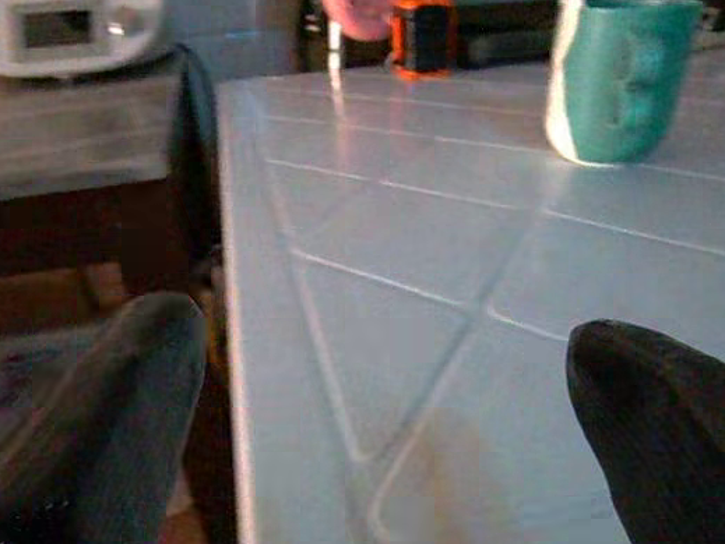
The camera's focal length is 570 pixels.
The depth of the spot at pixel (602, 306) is 228 millimetres.
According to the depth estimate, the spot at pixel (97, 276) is 971 millimetres from the camera.
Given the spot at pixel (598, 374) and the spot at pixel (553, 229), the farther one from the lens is the spot at pixel (553, 229).
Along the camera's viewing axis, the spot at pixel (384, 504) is 148 millimetres out.
